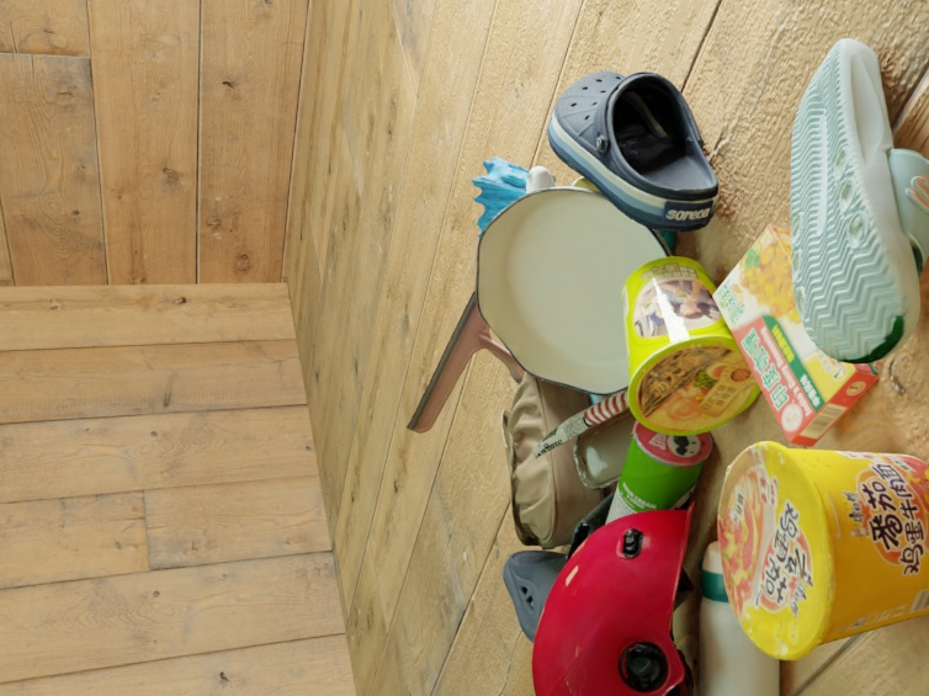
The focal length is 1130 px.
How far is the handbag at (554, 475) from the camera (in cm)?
125.9
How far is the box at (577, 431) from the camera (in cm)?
109.7
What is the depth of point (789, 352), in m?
0.816
